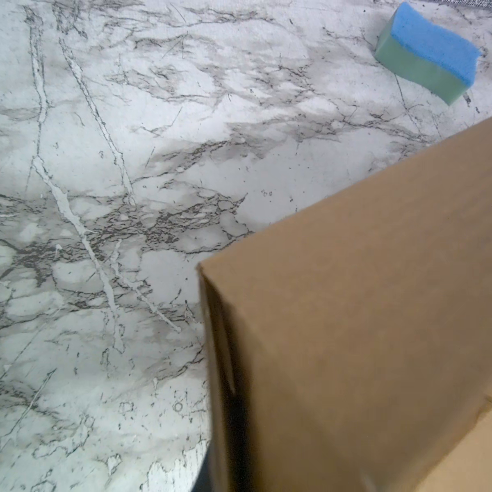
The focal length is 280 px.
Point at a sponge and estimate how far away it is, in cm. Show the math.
Pixel: (428, 60)
Endpoints: (384, 28), (473, 83)
Span in the image = √((473 - 384)² + (83 - 28)²) = 105 px
Real span ≈ 11.4 cm
Depth = focal length × real span / span in the image = 280 × 11.4 / 105 = 30.4 cm
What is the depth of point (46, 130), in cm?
22.3
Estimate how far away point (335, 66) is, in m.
0.312
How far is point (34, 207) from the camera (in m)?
0.204
